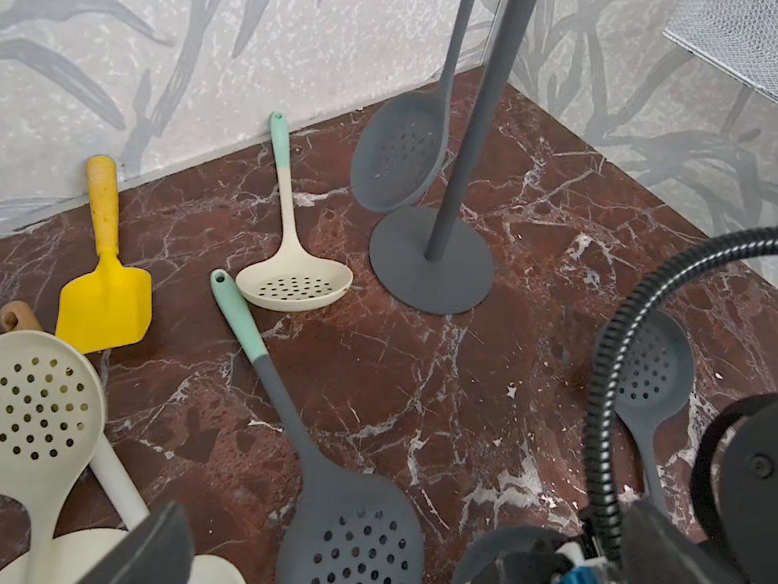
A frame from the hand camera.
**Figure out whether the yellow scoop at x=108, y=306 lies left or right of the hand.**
Left.

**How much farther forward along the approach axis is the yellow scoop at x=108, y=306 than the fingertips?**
Roughly 28.2 cm.

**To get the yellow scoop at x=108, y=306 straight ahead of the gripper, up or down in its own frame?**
Down.

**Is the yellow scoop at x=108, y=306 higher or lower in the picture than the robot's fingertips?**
Higher.

